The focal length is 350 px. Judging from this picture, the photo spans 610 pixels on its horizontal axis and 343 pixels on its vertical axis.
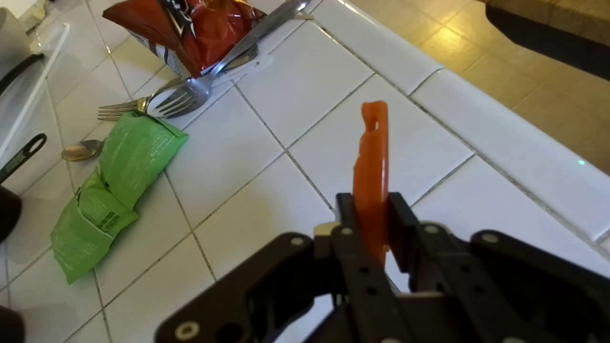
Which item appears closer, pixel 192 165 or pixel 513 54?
pixel 192 165

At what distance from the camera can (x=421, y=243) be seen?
0.12 metres

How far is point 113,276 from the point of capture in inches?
13.38

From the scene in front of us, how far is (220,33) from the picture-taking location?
14.82 inches

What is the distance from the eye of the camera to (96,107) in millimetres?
472

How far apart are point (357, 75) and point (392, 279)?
0.18 meters

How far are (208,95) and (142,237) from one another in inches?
6.43

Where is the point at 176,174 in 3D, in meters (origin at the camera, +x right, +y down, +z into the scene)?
(-0.135, 0.001, 0.360)

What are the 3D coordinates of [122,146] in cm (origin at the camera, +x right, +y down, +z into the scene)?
(-19.6, -3.0, 37.0)

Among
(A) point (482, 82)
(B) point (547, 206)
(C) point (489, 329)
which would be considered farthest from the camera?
(A) point (482, 82)

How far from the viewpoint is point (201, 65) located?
364 mm

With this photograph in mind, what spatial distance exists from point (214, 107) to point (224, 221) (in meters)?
0.14

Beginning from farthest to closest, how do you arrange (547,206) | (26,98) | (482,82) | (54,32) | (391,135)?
(482,82) > (54,32) > (26,98) > (391,135) > (547,206)

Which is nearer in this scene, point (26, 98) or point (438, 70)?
point (438, 70)

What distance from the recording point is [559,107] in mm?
1174

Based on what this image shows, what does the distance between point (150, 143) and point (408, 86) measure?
261 millimetres

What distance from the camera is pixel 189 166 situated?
0.36 m

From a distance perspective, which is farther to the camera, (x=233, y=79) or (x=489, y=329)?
(x=233, y=79)

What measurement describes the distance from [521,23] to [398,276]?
0.38 meters

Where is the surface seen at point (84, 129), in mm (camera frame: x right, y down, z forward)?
(-296, -59, 463)

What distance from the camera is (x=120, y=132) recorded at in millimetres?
377

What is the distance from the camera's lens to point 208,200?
1.080 feet
